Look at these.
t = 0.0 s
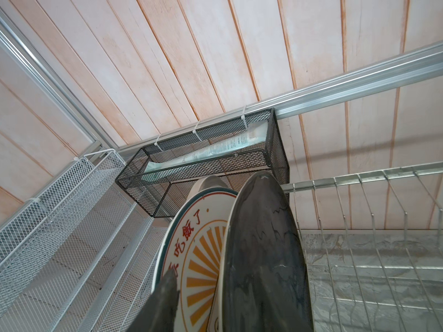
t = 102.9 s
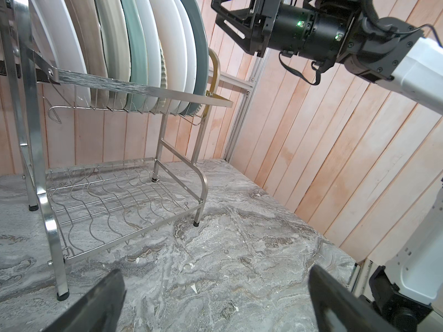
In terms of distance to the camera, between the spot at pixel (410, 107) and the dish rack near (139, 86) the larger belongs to the spot at pixel (410, 107).
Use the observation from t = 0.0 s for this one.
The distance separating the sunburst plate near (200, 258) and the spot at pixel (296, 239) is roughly 110 mm.
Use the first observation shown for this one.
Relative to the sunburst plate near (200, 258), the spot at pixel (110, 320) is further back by 219 mm.
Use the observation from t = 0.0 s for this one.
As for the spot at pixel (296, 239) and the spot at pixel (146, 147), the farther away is the spot at pixel (146, 147).
